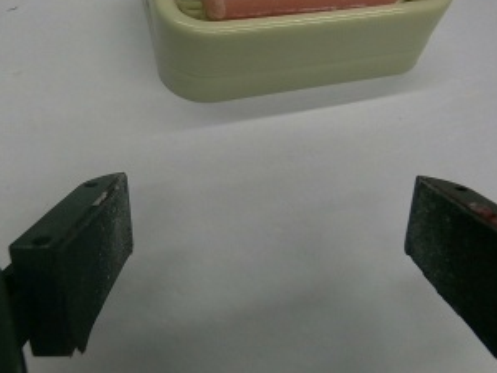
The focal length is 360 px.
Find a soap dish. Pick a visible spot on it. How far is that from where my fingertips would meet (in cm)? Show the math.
Where the fingertips would meet: pixel (264, 198), depth ~ 11.4 cm
Soap dish: pixel (237, 58), depth ~ 13.3 cm
Forward = object depth - fingertip depth = 13.3 - 11.4 = 1.9 cm
Right of the fingertips ~ -0.8 cm
Down from the fingertips ~ -5.0 cm
Distance = sqrt(forward**2 + right**2 + down**2) = sqrt(1.9**2 + (-0.8)**2 + (-5.0)**2) = 5.4 cm
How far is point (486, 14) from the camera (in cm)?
19.4
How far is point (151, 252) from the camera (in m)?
0.12
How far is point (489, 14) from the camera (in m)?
0.19
